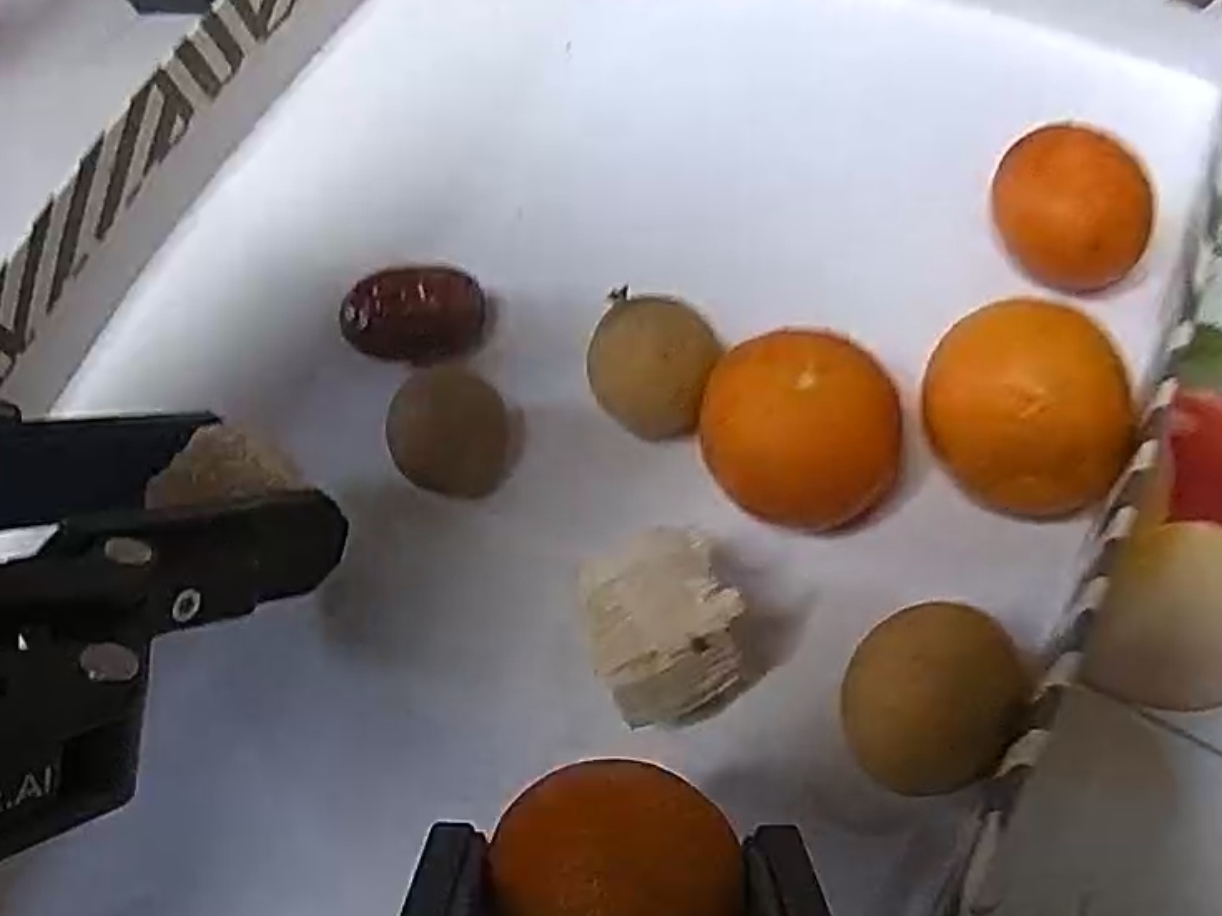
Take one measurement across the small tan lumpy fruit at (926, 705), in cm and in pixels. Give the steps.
Real size ≈ 2.8 cm
Edge pixels: (876, 781), (986, 615)
Size in pixels = √((986 - 876)² + (781 - 615)²) = 199 px
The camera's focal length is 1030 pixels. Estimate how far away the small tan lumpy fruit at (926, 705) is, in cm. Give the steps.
Depth = focal length · real size / size in pixels = 1030 · 2.8 / 199 = 14.5 cm
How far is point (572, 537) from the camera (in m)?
0.177
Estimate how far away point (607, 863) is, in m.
0.112
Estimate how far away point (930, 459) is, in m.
0.165
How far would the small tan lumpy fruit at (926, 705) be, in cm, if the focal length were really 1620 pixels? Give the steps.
Depth = focal length · real size / size in pixels = 1620 · 2.8 / 199 = 22.8 cm
